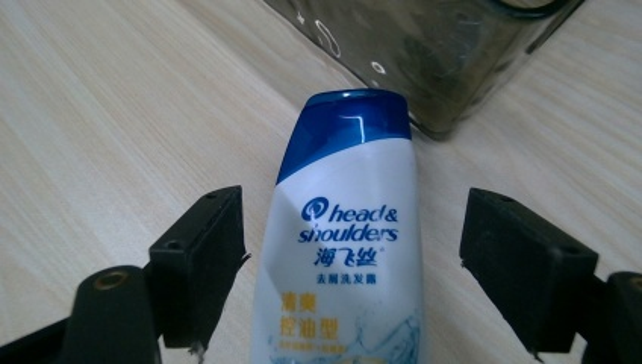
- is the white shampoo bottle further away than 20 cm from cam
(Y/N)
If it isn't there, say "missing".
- N.
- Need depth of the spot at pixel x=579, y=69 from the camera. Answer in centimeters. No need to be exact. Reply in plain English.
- 16 cm, roughly.
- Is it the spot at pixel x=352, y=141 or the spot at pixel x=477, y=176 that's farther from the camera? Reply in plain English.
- Looks like the spot at pixel x=477, y=176.
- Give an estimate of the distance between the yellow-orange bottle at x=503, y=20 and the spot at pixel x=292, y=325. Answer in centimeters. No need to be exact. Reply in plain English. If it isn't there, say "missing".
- missing
